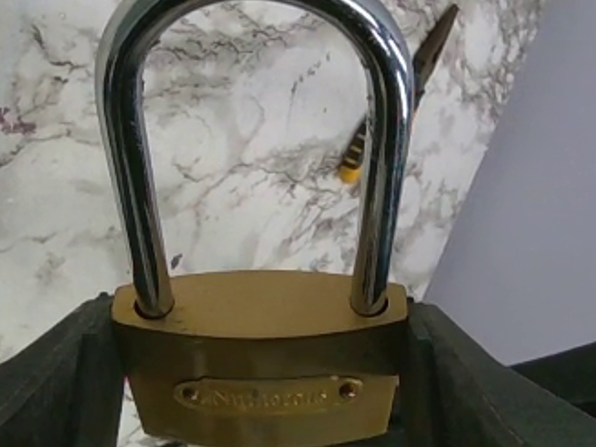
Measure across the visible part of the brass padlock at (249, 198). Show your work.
Actual size ~ 4.6 cm
Endpoints: (119, 198), (398, 198)
Apparent size = 398 - 119 = 279 px
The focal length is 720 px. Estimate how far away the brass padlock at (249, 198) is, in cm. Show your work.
Depth = focal length * actual size / apparent size = 720 * 4.6 / 279 = 11.9 cm
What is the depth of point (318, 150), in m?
0.475
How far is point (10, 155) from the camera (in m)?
0.281
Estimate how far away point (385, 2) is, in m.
0.464
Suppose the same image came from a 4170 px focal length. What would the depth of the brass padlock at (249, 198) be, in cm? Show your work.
Depth = focal length * actual size / apparent size = 4170 * 4.6 / 279 = 68.8 cm
